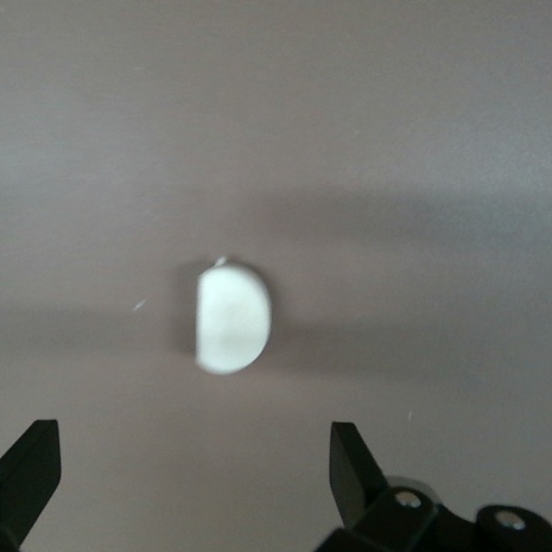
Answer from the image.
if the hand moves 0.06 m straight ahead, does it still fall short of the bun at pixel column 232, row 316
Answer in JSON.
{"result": true}
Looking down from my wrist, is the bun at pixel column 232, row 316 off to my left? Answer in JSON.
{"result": false}
